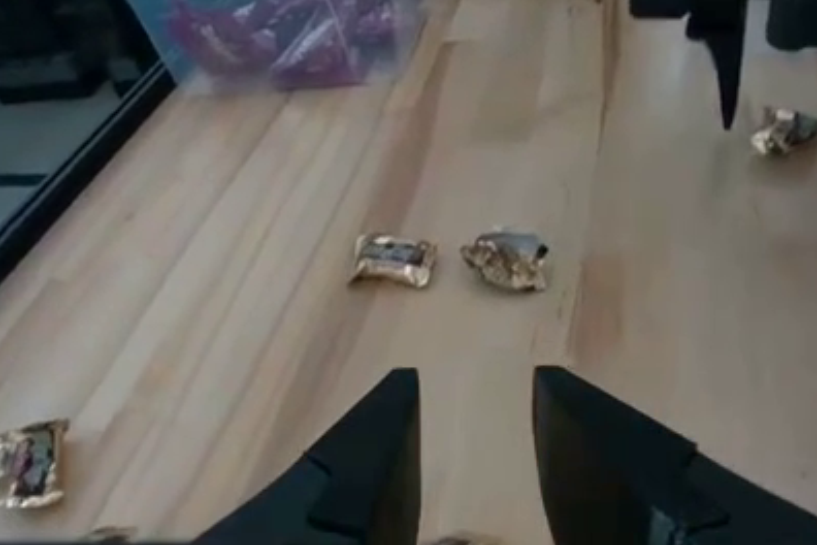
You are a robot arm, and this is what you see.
If the gripper moved sideways into the gold foil candy near (x=23, y=449), which side of the gripper, left or right, would lead into the contact, as the camera sees it? Format: JSON
=> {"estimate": "left"}
After turning the image 90 degrees counterclockwise, is the gold foil candy near (x=23, y=449) below or above the gold-wrapped candy near (x=506, y=254)? Format: JSON
=> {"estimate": "below"}
Using screen coordinates where y increases downward, is the dy needed to move a cursor from the gold foil candy near (x=23, y=449) to the gold-wrapped candy near (x=506, y=254) negative or positive? Format: JSON
=> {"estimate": "negative"}
